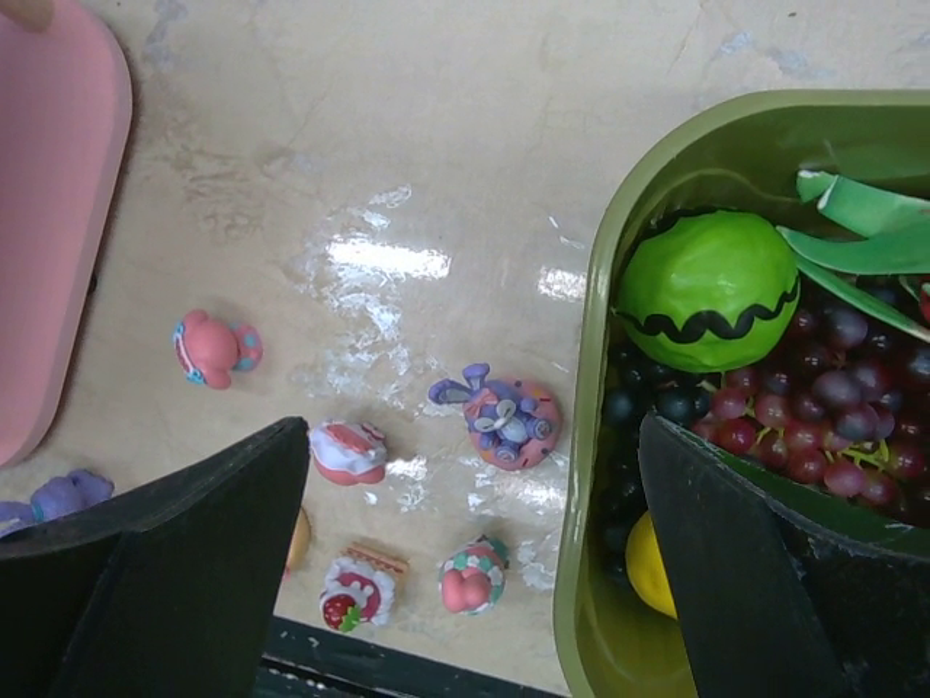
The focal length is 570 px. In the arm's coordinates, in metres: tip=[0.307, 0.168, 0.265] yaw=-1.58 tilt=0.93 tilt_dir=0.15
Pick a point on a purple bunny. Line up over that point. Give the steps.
Purple bunny: at (499, 413)
Spot straight below the gripper: (548, 398)
Error right in the picture ≈ -0.029 m
Error up in the picture ≈ -0.008 m
Picture right, in the arm's axes = (cos(yaw), sin(yaw)) = (cos(-1.58), sin(-1.58)) = (-0.009, -1.000)
Picture up, in the arm's axes = (-sin(yaw), cos(yaw)) = (1.000, -0.009)
Move = error right × picture right + error up × picture up = -0.029 × (-0.009, -1.000) + (-0.008) × (1.000, -0.009) = (-0.008, 0.029) m
New position = tip + move = (0.307, 0.168) + (-0.008, 0.029) = (0.299, 0.197) m
Length of the move = √((-0.008)² + 0.029²) = 0.030 m
Lined up before the move (within 0.02 m)? 0.030 ≥ 0.02, so no
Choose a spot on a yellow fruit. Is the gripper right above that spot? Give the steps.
Yellow fruit: at (644, 559)
Spot straight below the gripper: (548, 398)
Error right in the picture ≈ 0.054 m
Error up in the picture ≈ -0.075 m
Picture right, in the arm's axes = (cos(yaw), sin(yaw)) = (cos(-1.58), sin(-1.58)) = (-0.009, -1.000)
Picture up, in the arm's axes = (-sin(yaw), cos(yaw)) = (1.000, -0.009)
Move = error right × picture right + error up × picture up = 0.054 × (-0.009, -1.000) + (-0.075) × (1.000, -0.009) = (-0.075, -0.053) m
New position = tip + move = (0.307, 0.168) + (-0.075, -0.053) = (0.232, 0.115) m
Length of the move = √((-0.075)² + (-0.053)²) = 0.092 m
Lined up (within 0.02 m)? 0.092 ≥ 0.02, so no
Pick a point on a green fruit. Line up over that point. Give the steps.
Green fruit: at (708, 294)
Spot straight below the gripper: (548, 398)
Error right in the picture ≈ 0.079 m
Error up in the picture ≈ 0.050 m
Picture right, in the arm's axes = (cos(yaw), sin(yaw)) = (cos(-1.58), sin(-1.58)) = (-0.009, -1.000)
Picture up, in the arm's axes = (-sin(yaw), cos(yaw)) = (1.000, -0.009)
Move = error right × picture right + error up × picture up = 0.079 × (-0.009, -1.000) + 0.050 × (1.000, -0.009) = (0.049, -0.079) m
New position = tip + move = (0.307, 0.168) + (0.049, -0.079) = (0.356, 0.089) m
Length of the move = √(0.049² + (-0.079)²) = 0.093 m
Lined up before the move (within 0.02 m)? 0.093 ≥ 0.02, so no
